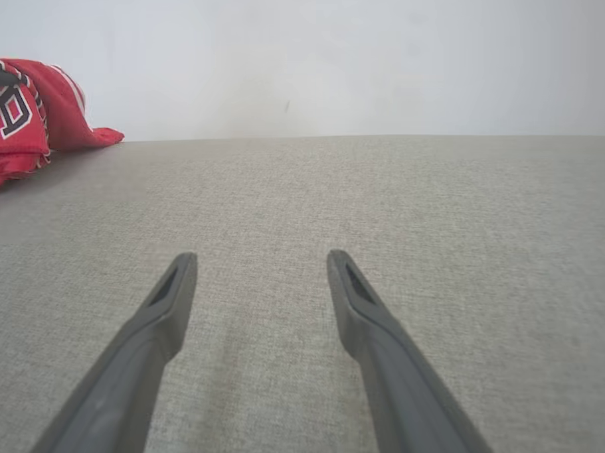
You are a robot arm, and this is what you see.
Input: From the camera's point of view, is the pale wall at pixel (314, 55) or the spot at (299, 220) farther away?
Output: The pale wall at pixel (314, 55)
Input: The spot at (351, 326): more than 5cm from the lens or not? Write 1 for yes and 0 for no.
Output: 1
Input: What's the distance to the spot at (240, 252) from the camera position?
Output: 19.0cm
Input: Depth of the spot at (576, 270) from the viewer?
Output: 17.0cm
